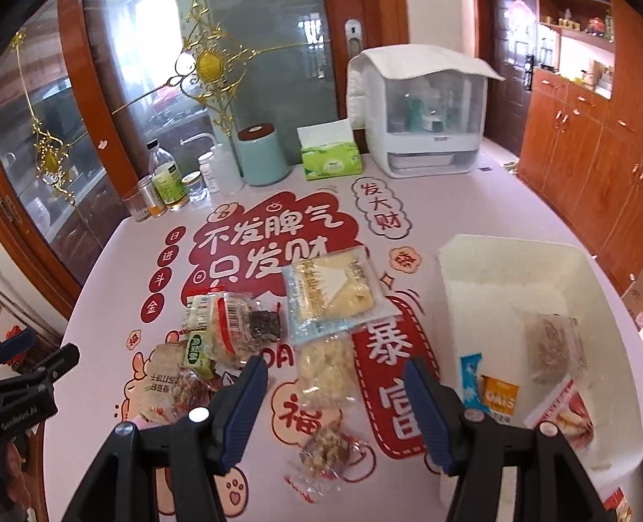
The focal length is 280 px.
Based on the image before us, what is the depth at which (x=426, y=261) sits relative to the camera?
0.394 m

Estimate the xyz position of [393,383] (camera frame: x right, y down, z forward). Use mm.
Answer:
(80, 135, 275)

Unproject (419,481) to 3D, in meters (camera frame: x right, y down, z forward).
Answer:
(0.095, 0.216, 0.192)

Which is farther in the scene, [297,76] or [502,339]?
[297,76]

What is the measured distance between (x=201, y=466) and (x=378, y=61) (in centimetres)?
54.8

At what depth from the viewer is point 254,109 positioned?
0.604m

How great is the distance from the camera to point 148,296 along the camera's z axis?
0.432m

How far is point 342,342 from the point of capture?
0.296 metres

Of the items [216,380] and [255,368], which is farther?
[216,380]

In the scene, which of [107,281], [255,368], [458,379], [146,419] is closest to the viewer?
[255,368]

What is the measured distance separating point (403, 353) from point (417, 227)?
0.237 m

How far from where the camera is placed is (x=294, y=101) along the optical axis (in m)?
0.606

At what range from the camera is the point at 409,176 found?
22.59 inches

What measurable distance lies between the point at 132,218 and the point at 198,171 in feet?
0.898

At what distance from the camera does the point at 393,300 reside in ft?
1.166

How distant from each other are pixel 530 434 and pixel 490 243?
0.968ft

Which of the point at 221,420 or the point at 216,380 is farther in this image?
the point at 216,380

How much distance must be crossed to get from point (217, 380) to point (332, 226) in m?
0.314

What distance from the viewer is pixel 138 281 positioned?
0.467 meters

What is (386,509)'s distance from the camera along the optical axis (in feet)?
0.579

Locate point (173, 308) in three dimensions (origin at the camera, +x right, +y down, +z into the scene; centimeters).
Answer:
(-24.7, 7.3, 40.0)

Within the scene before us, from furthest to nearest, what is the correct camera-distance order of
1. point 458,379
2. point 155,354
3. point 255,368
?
1. point 155,354
2. point 458,379
3. point 255,368

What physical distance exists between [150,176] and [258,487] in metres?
0.703
